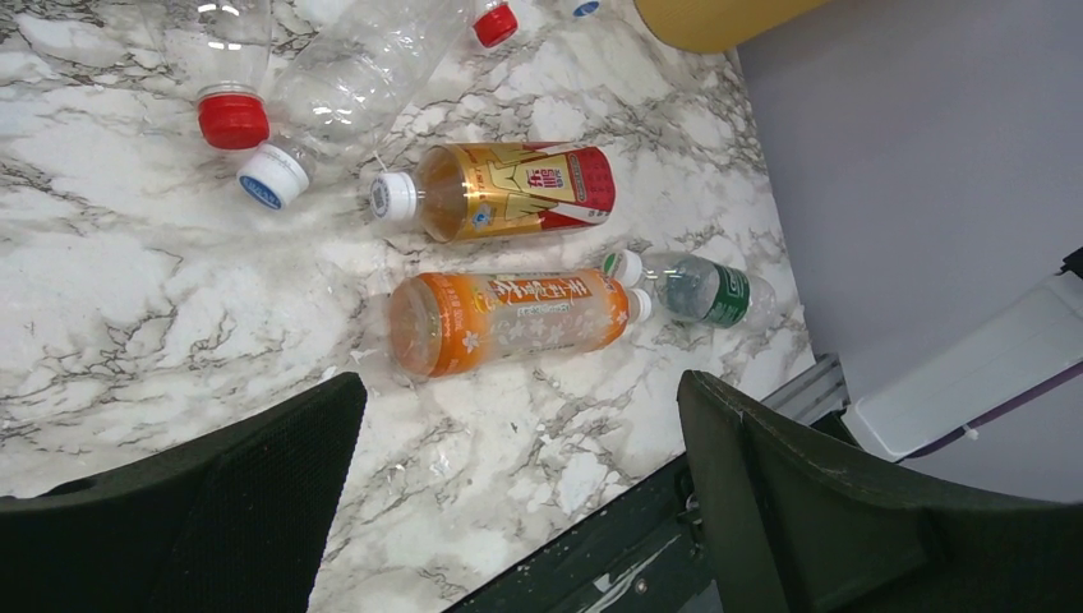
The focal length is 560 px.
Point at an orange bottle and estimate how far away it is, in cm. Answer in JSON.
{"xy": [483, 190], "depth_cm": 34.9}
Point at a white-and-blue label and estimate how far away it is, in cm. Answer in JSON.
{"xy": [257, 190], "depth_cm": 29.4}
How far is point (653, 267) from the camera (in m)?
0.554
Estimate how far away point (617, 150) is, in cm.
54.7
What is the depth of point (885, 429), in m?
0.459
